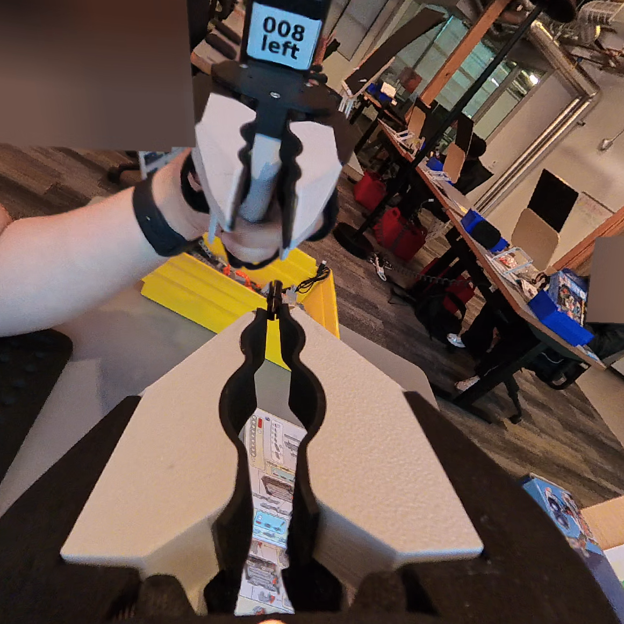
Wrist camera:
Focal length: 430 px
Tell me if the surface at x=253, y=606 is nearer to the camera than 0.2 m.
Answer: No
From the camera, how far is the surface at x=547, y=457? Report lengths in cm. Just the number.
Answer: 305.7
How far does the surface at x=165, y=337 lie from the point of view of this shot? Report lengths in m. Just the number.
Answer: 0.568
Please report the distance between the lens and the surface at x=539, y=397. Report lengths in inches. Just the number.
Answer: 153.7
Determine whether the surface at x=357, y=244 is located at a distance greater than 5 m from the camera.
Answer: No
